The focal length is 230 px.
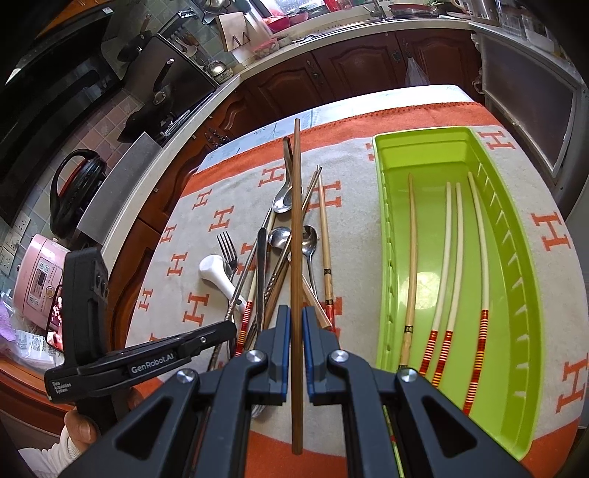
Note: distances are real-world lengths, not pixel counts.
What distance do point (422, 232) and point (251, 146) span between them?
409 millimetres

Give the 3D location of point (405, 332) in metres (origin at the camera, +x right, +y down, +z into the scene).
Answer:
(0.084, 0.061, 0.150)

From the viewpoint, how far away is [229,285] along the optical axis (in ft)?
0.833

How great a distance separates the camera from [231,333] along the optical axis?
0.200 metres

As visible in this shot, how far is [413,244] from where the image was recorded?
0.180 meters

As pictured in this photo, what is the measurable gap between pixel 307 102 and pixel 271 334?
1.083m

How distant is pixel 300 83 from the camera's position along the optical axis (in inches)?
31.35

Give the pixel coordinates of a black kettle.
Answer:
(74, 191)

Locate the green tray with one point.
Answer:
[515,235]

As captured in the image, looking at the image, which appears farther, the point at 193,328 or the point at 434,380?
the point at 193,328

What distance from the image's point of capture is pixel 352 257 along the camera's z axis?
0.211 meters

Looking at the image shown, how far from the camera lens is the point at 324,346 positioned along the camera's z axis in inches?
3.49

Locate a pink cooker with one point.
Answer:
[37, 279]

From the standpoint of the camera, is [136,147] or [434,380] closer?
[434,380]

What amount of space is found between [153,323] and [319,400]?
1.166 ft

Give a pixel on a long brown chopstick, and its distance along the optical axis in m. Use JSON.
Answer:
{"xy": [296, 221], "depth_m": 0.135}

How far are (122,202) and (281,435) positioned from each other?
0.618 m

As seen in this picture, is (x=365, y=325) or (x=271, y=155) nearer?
(x=365, y=325)

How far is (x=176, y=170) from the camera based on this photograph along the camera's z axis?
56.8cm

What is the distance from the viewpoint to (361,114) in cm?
32.2

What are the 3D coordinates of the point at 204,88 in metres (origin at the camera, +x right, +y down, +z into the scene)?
(-0.422, -0.763, 0.771)
